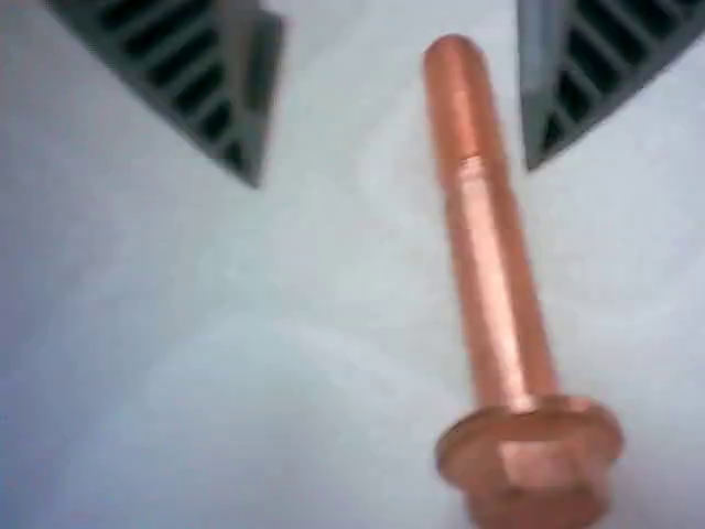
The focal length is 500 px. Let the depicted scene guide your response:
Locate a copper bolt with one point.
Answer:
[490,287]

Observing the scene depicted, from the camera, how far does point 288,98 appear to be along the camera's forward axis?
5.25 inches

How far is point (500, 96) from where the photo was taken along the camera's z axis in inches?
4.93

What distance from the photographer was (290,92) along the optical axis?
0.13 meters

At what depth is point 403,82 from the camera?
127mm

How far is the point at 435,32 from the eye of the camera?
12.0cm
